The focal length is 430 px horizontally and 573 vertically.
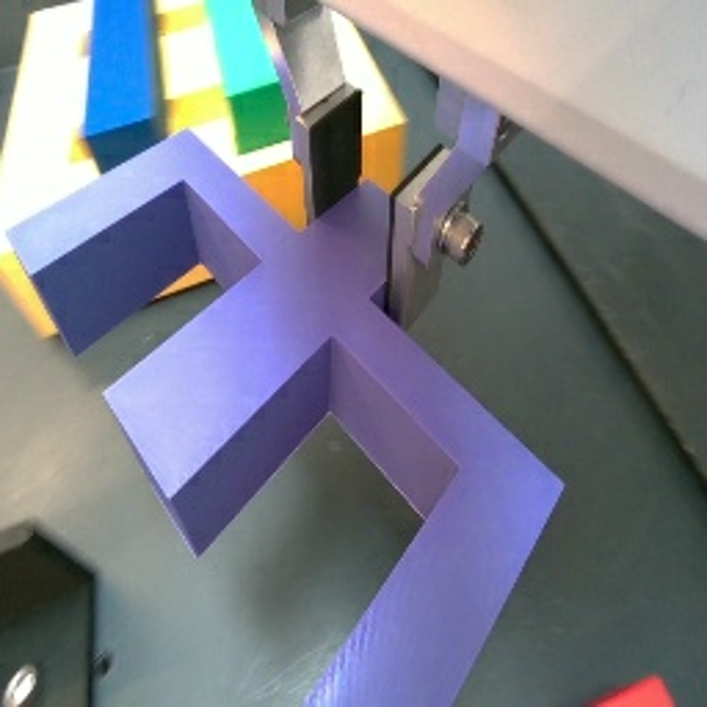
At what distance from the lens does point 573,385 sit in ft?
0.75

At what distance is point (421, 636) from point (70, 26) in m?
0.41

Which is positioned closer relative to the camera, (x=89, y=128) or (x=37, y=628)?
(x=37, y=628)

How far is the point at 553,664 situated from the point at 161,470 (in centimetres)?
16.1

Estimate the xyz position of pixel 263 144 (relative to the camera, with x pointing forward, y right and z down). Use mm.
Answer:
(245, -47, -89)

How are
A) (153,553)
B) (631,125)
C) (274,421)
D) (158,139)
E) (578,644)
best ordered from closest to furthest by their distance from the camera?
(631,125) < (274,421) < (578,644) < (153,553) < (158,139)

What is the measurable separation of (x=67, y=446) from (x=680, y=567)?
297 mm

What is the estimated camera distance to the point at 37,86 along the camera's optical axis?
294mm

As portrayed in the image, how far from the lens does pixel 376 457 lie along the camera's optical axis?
13.3 centimetres

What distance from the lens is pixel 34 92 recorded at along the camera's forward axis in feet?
0.95

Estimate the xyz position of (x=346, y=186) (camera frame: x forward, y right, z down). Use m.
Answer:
(0.152, 0.000, -0.044)

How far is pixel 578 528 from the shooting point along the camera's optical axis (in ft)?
0.64

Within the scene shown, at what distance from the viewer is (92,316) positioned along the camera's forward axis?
0.15 m

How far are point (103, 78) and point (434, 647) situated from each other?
27.0cm

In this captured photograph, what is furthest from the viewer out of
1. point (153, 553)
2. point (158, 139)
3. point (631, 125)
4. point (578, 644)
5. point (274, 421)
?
point (158, 139)

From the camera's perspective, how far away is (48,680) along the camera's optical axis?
172 millimetres

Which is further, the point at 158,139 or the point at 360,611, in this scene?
the point at 158,139

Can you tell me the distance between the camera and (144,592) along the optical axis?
192 mm

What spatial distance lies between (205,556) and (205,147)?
5.26 inches

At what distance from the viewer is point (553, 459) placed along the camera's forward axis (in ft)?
0.69

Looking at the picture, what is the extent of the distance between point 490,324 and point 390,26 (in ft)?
0.61

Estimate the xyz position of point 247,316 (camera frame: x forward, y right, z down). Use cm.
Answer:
(12.4, -2.8, -0.8)

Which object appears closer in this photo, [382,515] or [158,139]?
[382,515]
